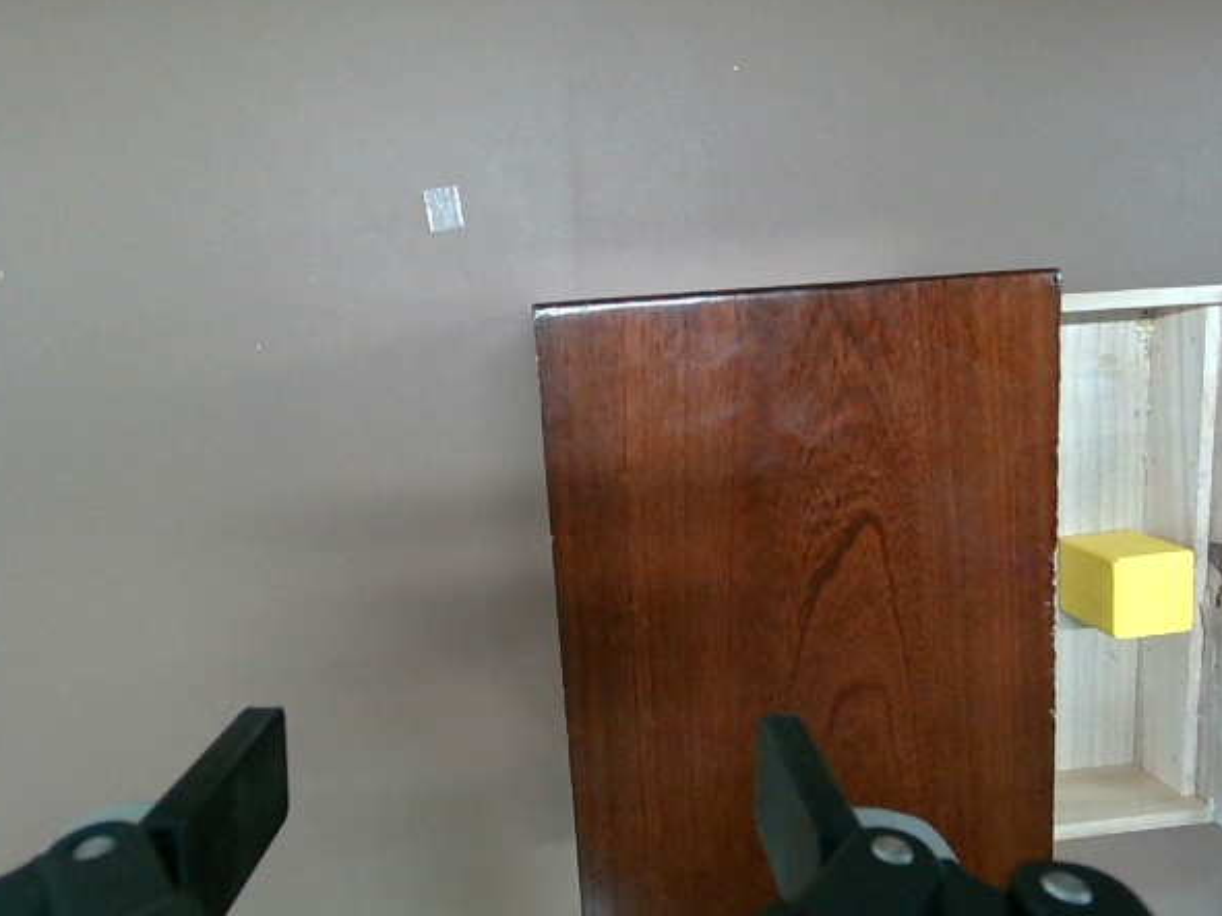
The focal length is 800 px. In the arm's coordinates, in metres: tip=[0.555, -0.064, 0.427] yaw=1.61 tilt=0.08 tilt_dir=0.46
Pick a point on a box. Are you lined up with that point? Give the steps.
Box: pixel (797, 565)
Where the gripper would land: (541, 419)
Offset right in the image ~ 0.126 m
Offset up in the image ~ -0.045 m
Image right, in the arm's axes = (cos(yaw), sin(yaw)) = (cos(1.61), sin(1.61)) = (-0.039, 0.999)
Image up, in the arm's axes = (-sin(yaw), cos(yaw)) = (-0.999, -0.039)
Move = offset right * image right + offset up * image up = 0.126 * (-0.039, 0.999) + (-0.045) * (-0.999, -0.039) = (0.040, 0.128) m
New position = tip + move = (0.555, -0.064) + (0.040, 0.128) = (0.595, 0.064) m
Distance to move = sqrt(0.040**2 + 0.128**2) = 0.134 m
Lined up (within 0.02 m)? 0.134 >= 0.02, so no
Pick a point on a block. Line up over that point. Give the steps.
Block: pixel (1125, 584)
Where the gripper would land: (541, 419)
Offset right in the image ~ 0.331 m
Offset up in the image ~ -0.079 m
Image right, in the arm's axes = (cos(yaw), sin(yaw)) = (cos(1.61), sin(1.61)) = (-0.039, 0.999)
Image up, in the arm's axes = (-sin(yaw), cos(yaw)) = (-0.999, -0.039)
Move = offset right * image right + offset up * image up = 0.331 * (-0.039, 0.999) + (-0.079) * (-0.999, -0.039) = (0.066, 0.334) m
New position = tip + move = (0.555, -0.064) + (0.066, 0.334) = (0.621, 0.270) m
Distance to move = sqrt(0.066**2 + 0.334**2) = 0.340 m
Already lined up (within 0.02 m)? 0.340 >= 0.02, so no
